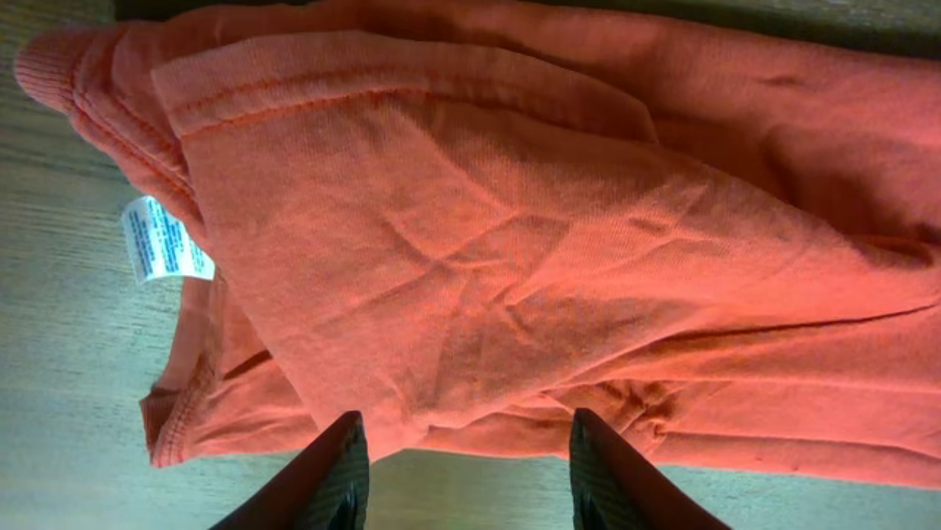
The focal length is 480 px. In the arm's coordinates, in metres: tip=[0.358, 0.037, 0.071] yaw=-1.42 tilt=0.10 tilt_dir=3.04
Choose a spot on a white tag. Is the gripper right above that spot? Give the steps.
White tag: at (165, 252)
Going straight down, the gripper lands at: (473, 300)
Gap right in the picture ≈ -0.100 m
Gap up in the picture ≈ 0.001 m
Picture right, in the arm's axes = (cos(yaw), sin(yaw)) = (cos(-1.42), sin(-1.42)) = (0.150, -0.989)
Picture up, in the arm's axes = (-sin(yaw), cos(yaw)) = (0.989, 0.150)
Move = gap right * picture right + gap up * picture up = -0.100 * (0.150, -0.989) + 0.001 * (0.989, 0.150) = (-0.014, 0.099) m
Target = tip + move = (0.358, 0.037) + (-0.014, 0.099) = (0.344, 0.136) m
Distance to move = sqrt((-0.014)^2 + 0.099^2) = 0.100 m
Lined up (within 0.02 m)? 0.100 >= 0.02, so no
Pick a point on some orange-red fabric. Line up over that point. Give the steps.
Orange-red fabric: at (540, 211)
Going straight down, the gripper lands at: (473, 300)
Gap right in the picture ≈ 0.016 m
Gap up in the picture ≈ 0.030 m
Picture right, in the arm's axes = (cos(yaw), sin(yaw)) = (cos(-1.42), sin(-1.42)) = (0.150, -0.989)
Picture up, in the arm's axes = (-sin(yaw), cos(yaw)) = (0.989, 0.150)
Move = gap right * picture right + gap up * picture up = 0.016 * (0.150, -0.989) + 0.030 * (0.989, 0.150) = (0.032, -0.011) m
Target = tip + move = (0.358, 0.037) + (0.032, -0.011) = (0.390, 0.026) m
Distance to move = sqrt(0.032^2 + (-0.011)^2) = 0.034 m
Lined up before moving (within 0.02 m)? 0.034 >= 0.02, so no
